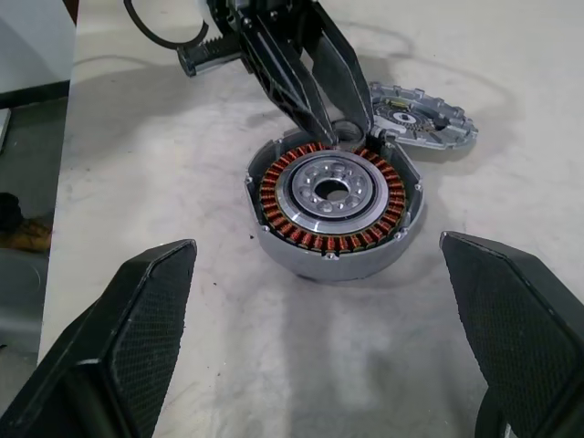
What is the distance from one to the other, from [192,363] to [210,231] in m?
0.074

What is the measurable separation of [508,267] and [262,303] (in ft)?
0.413

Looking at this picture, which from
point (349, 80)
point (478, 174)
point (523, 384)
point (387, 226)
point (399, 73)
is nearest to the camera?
point (523, 384)

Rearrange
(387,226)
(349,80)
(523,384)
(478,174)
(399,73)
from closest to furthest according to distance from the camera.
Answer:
1. (523,384)
2. (387,226)
3. (349,80)
4. (478,174)
5. (399,73)

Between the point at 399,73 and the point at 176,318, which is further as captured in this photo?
the point at 399,73

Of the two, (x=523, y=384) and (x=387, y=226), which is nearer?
(x=523, y=384)

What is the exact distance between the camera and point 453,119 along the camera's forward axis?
241mm

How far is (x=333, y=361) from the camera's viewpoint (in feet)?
0.532

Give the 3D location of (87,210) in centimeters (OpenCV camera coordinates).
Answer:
(-12.5, -0.6, 21.8)

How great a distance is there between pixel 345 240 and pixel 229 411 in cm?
9.1

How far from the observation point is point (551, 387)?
0.199ft

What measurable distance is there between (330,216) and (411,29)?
10.16 inches

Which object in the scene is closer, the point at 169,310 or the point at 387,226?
the point at 169,310

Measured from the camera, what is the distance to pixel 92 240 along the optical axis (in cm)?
20.4

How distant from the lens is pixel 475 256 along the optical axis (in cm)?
8.6

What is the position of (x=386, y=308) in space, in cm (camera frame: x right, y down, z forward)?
(4.7, 4.4, 17.6)

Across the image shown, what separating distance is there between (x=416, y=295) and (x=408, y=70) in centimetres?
20.3

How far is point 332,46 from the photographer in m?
0.192

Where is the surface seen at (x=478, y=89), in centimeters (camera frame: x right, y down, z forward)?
(14.6, -10.1, 27.5)

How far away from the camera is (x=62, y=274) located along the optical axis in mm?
191

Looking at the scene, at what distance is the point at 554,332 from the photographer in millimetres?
61

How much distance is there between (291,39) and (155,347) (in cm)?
18.7

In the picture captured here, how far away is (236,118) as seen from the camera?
0.269 metres
